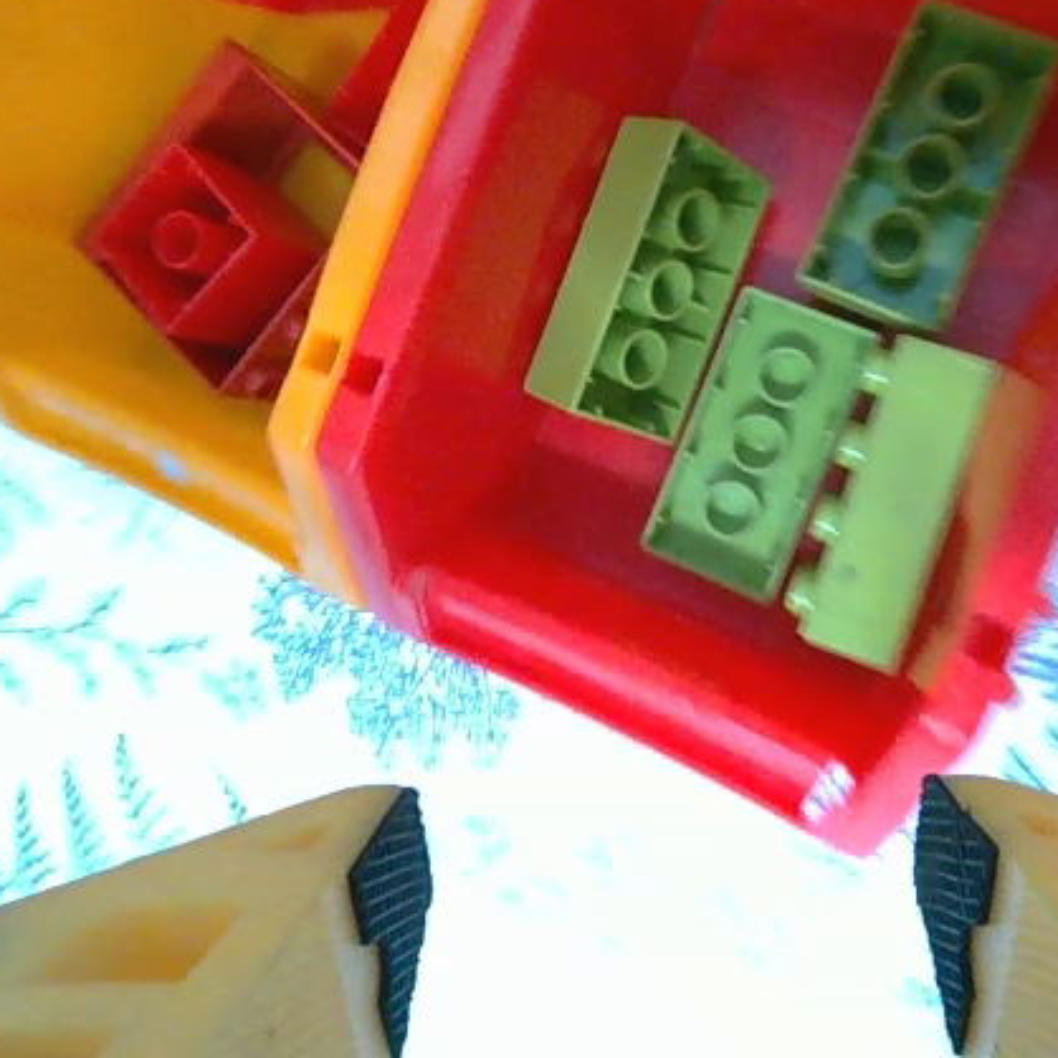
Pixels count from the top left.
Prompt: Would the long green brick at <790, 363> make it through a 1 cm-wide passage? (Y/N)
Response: N.

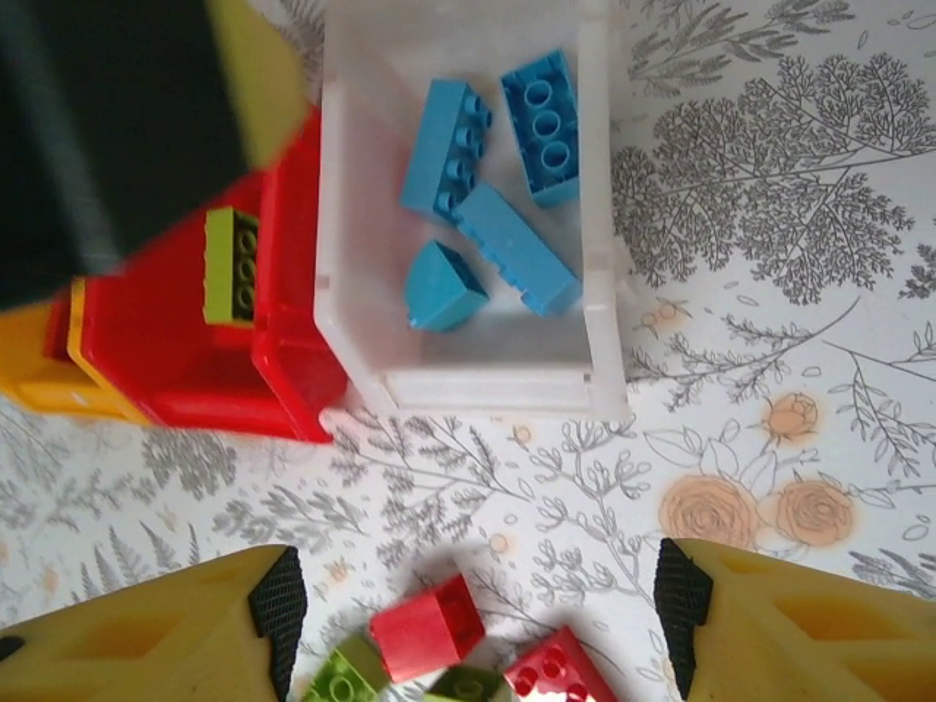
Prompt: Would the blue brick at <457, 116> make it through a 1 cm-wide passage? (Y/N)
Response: N.

